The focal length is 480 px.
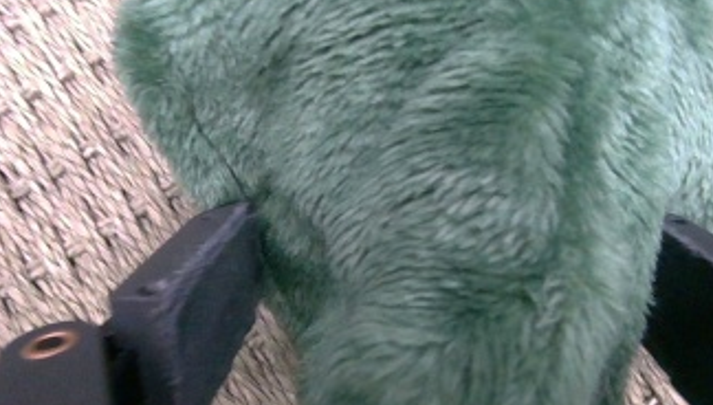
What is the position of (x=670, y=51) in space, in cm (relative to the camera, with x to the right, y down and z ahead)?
(5.3, -2.5, 7.6)

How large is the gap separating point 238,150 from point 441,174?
0.137ft

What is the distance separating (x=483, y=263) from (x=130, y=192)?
0.12m

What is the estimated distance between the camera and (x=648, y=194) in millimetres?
72

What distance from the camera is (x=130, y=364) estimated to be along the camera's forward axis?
0.07m

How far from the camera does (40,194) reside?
0.15 meters

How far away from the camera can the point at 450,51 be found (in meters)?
0.07

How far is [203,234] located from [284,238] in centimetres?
1.5

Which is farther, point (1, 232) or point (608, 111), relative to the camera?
point (1, 232)

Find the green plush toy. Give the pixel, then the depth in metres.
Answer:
[476, 181], 0.069 metres

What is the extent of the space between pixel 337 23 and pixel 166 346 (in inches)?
2.21

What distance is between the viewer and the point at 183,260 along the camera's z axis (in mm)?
76

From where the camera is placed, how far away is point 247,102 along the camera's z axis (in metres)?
0.09

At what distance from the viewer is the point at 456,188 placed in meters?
0.07

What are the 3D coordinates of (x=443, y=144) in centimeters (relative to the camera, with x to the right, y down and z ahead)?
(1.3, -0.9, 7.2)

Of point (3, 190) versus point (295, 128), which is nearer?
point (295, 128)

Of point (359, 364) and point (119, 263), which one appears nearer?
point (359, 364)

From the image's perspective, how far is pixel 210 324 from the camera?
0.08 metres
